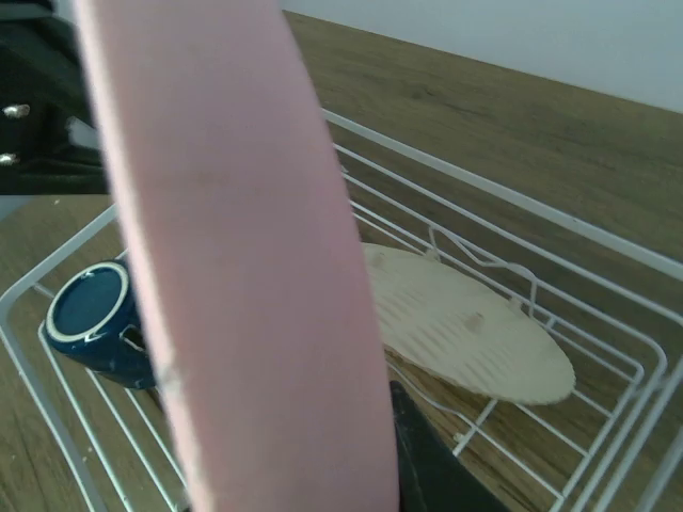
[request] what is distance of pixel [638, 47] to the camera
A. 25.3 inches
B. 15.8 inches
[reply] B.
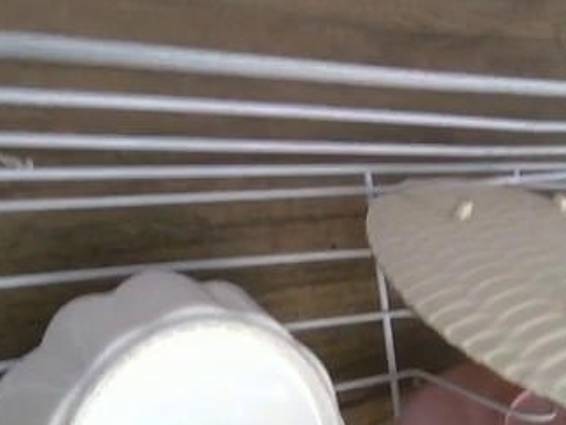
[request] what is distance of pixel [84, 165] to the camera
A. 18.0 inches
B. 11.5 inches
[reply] B.
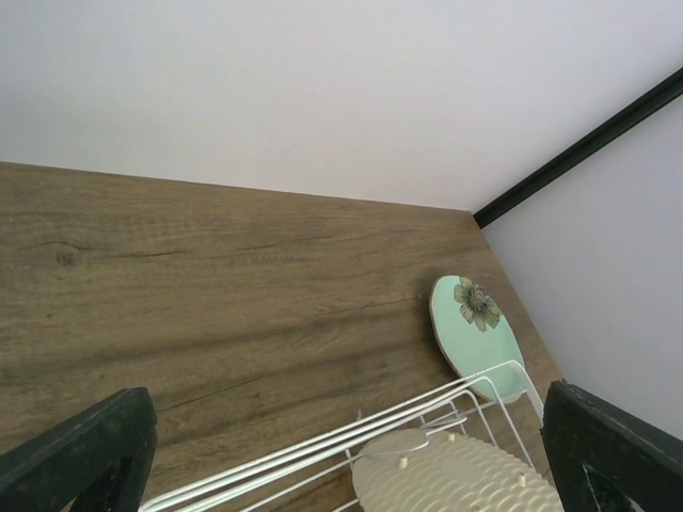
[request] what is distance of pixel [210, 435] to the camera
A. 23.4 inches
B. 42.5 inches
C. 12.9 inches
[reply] C.
